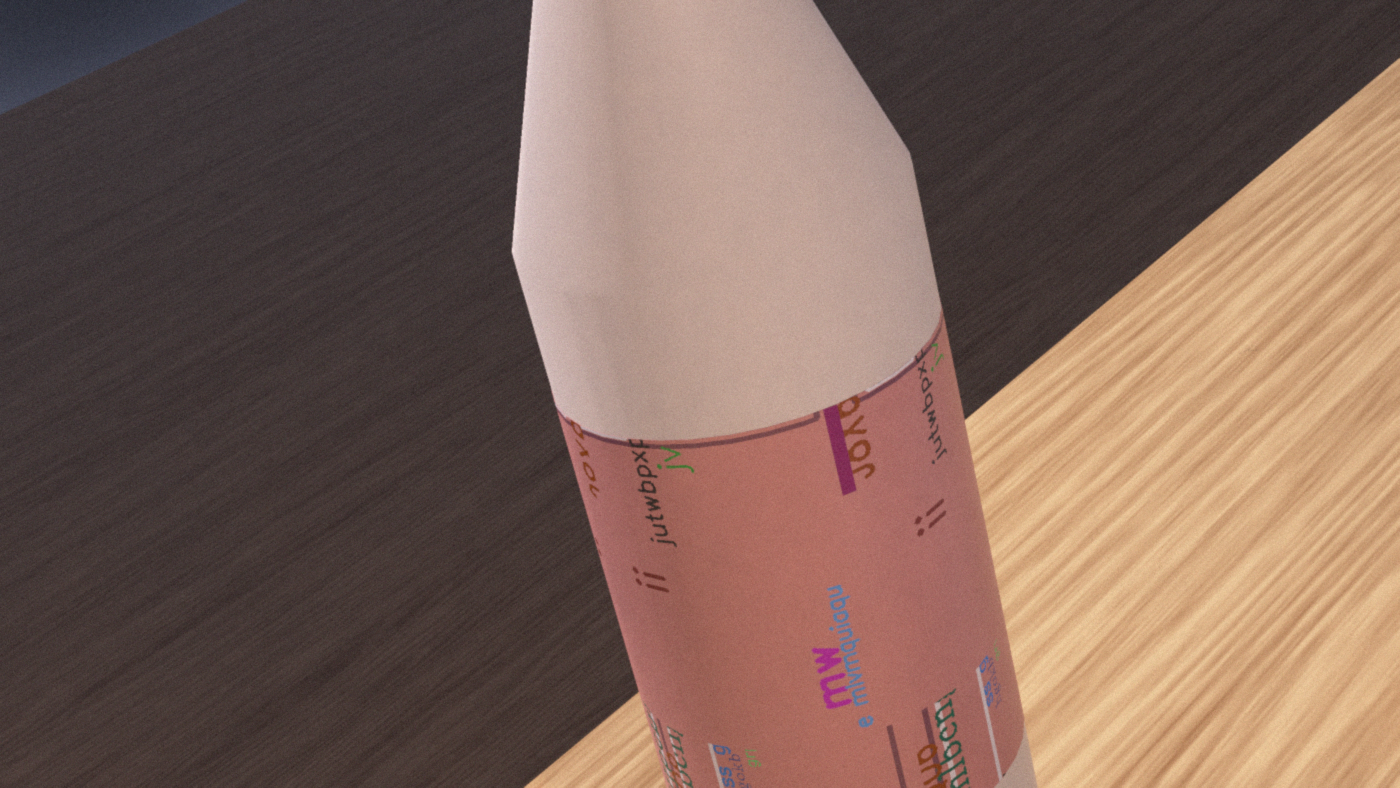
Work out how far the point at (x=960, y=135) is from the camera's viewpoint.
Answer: 3.41 m
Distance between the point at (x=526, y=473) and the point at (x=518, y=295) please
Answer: 0.59 m
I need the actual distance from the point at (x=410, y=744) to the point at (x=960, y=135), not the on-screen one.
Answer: 1.57 m
